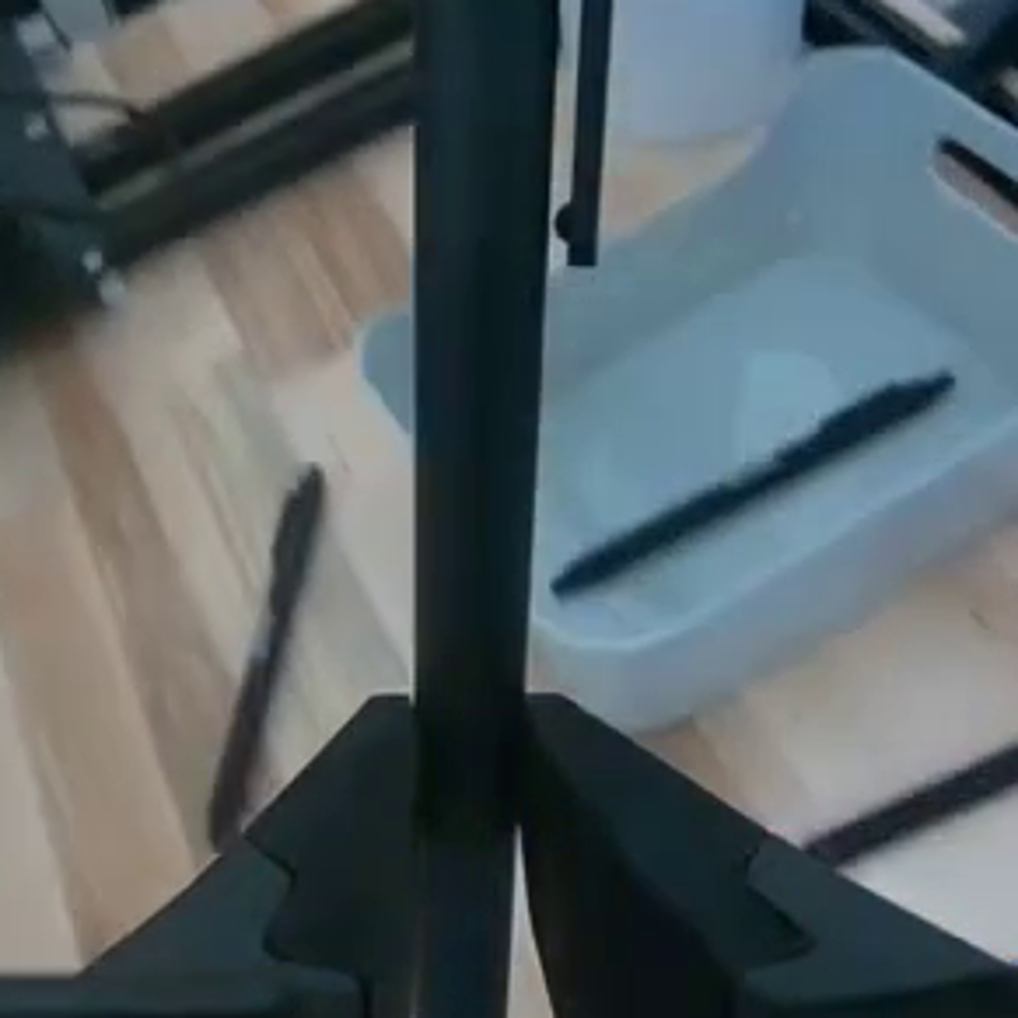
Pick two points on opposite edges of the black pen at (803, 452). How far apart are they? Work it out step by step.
Actual size ≈ 14.6 cm
Edge pixels: (553, 588), (947, 375)
Size in the image = √((947 − 553)² + (588 − 375)²) = 448 px
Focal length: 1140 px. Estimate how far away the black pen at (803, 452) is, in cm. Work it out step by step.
Depth = focal length × actual size / size in the image = 1140 × 14.6 / 448 = 37.2 cm
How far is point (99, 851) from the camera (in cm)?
36.9
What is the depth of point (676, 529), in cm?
36.9
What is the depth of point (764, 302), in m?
0.408
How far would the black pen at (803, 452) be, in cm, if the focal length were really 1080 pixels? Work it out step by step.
Depth = focal length × actual size / size in the image = 1080 × 14.6 / 448 = 35.2 cm
